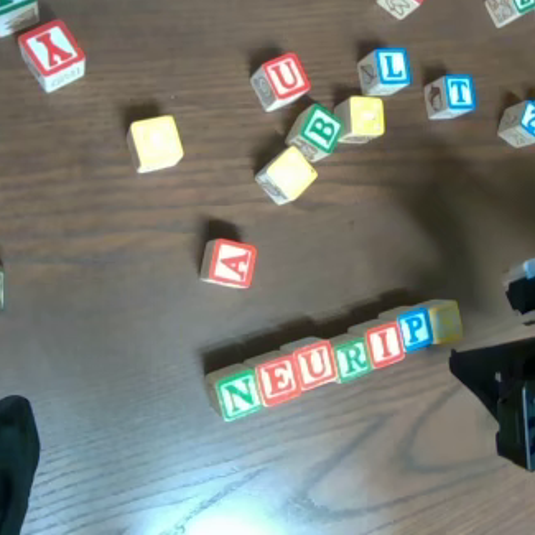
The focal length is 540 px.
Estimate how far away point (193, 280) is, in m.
0.397
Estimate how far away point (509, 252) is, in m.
0.512
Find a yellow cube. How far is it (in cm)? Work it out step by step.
Location: (153, 142)
Edges: (148, 118), (160, 168)
Apparent size = √((160 − 148)² + (168 − 118)²) = 51 px
True size ≈ 3.4 cm
Depth = focal length × true size / apparent size = 540 × 3.4 / 51 = 36.0 cm
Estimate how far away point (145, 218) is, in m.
0.388
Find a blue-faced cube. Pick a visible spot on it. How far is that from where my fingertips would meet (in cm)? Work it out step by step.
Where the fingertips would meet: pixel (286, 428), depth ≈ 9.5 cm
Blue-faced cube: pixel (384, 73), depth ≈ 43.6 cm
Ahead = object depth − fingertip depth = 43.6 − 9.5 = 34.1 cm
Right of the fingertips ≈ 7.6 cm
Down from the fingertips ≈ -16.9 cm
Total distance = √(ahead² + right² + down²) = √(34.1² + 7.6² + (-16.9)²) = 38.8 cm
